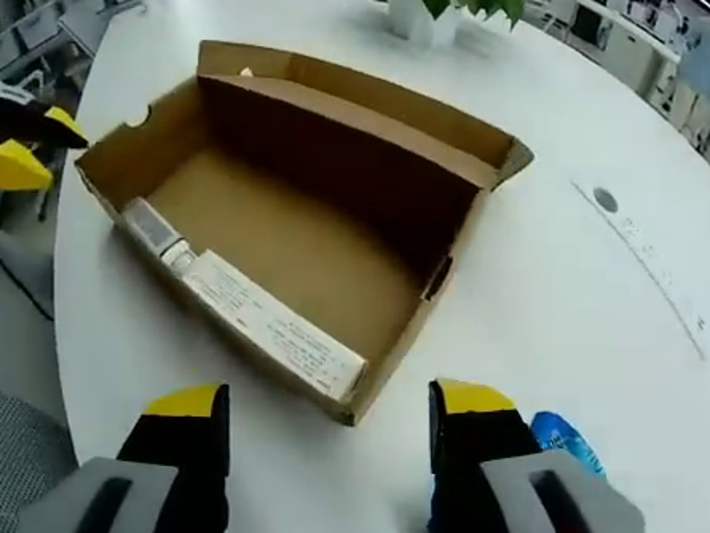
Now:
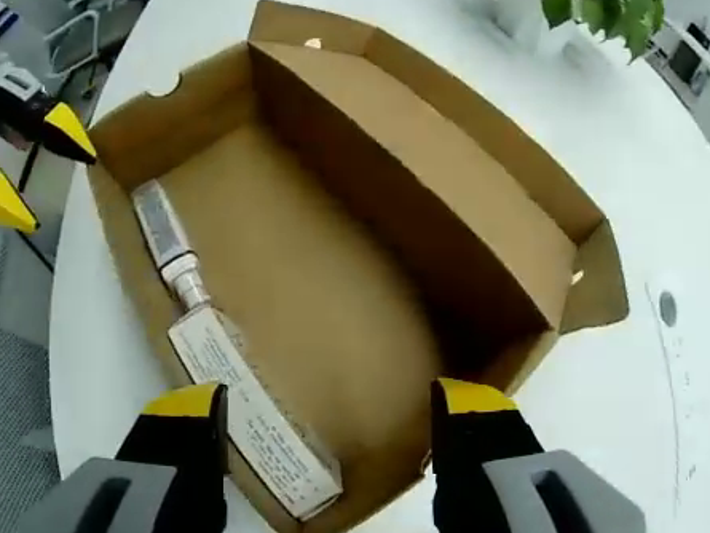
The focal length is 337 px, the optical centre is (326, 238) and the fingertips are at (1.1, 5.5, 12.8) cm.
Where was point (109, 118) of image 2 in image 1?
[97, 146]
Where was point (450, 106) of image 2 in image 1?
[369, 99]
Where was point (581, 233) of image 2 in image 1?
[499, 158]
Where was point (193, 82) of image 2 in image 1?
[160, 111]
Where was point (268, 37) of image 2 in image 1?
[211, 71]
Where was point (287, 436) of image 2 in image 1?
[303, 326]
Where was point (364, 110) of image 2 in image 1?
[299, 100]
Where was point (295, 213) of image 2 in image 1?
[259, 197]
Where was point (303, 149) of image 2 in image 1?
[253, 153]
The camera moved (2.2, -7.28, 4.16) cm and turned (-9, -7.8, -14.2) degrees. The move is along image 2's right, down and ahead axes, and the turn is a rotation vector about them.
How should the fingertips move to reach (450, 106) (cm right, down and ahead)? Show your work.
In image 1: (369, 99)
Lens distortion: large, but it has little effect on this depth
With the camera's turn undone = (369, 99) rotated by (9, 7.8, 14.2) degrees = (466, 49)
Shift in y = 49 - 106 = -57 px
Pixels from centre = 49 - 238 = -189 px
Depth = (focal length * move down - pixels from centre * move ahead) / shift = (337 * (-7.28) - (-189) * 4.16) / (-57) = (-2453.36 - (-786.24)) / (-57) = -1667.12 / (-57) = 29.2 cm
Right of the camera: about 11.9 cm
Down from the camera: about -12.8 cm
From the fingertips = (right, down, depth) - fingertips = (11.9, -12.8, 29.2) - (1.1, 5.5, 12.8) = (10.8, -18.3, 16.4) cm
Would closing now pinch that exact spot? no
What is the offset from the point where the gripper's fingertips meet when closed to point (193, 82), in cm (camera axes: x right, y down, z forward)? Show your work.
In image 1: (160, 111)
Lens distortion: too large to triangulate
Estimated depth: about 22.7 cm
Right of the camera: about -10.3 cm
Down from the camera: about -12.2 cm
From the fingertips = (right, down, depth) - fingertips = (-10.3, -12.2, 22.7) - (1.1, 5.5, 12.8) = (-11.4, -17.7, 9.9) cm
Would closing now pinch that exact spot? no
